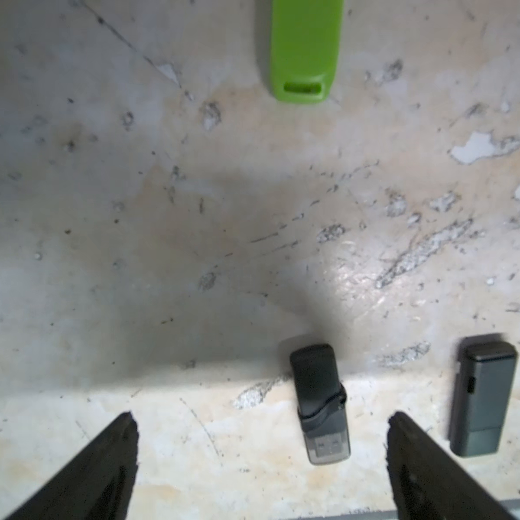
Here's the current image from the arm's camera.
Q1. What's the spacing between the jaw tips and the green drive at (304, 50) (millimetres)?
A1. Something like 104 mm.

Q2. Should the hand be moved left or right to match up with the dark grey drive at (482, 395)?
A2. Hmm, right.

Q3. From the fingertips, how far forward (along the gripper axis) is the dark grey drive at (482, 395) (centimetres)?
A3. 2.1 cm from the fingertips.

